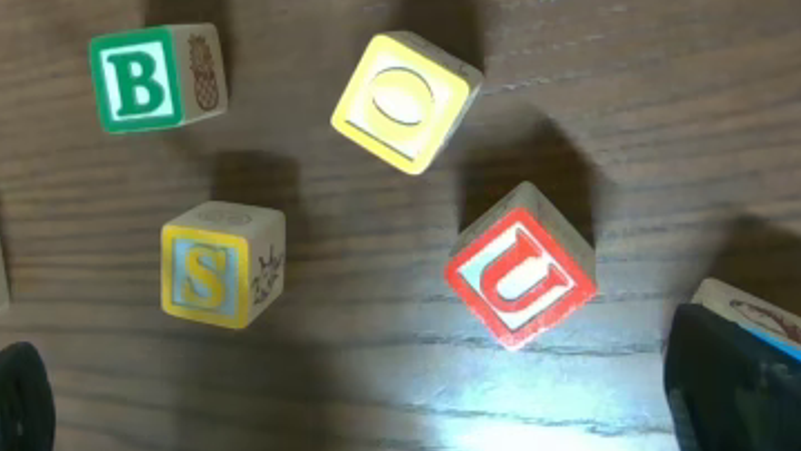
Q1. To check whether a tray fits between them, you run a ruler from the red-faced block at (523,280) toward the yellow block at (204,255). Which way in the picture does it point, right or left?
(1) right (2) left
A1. 2

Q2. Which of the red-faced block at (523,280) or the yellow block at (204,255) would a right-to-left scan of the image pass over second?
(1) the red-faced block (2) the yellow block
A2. 2

